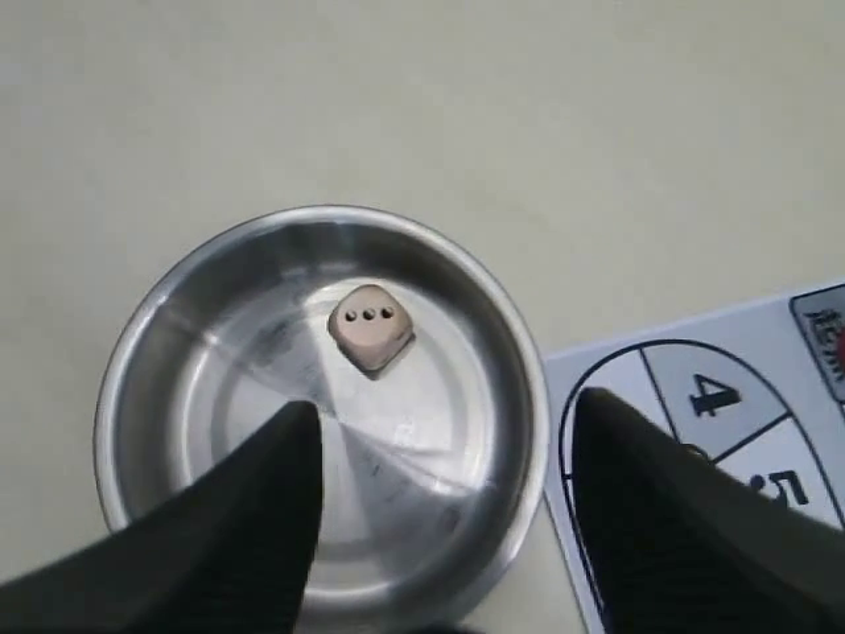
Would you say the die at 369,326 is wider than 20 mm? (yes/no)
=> Yes
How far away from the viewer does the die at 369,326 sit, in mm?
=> ~290 mm
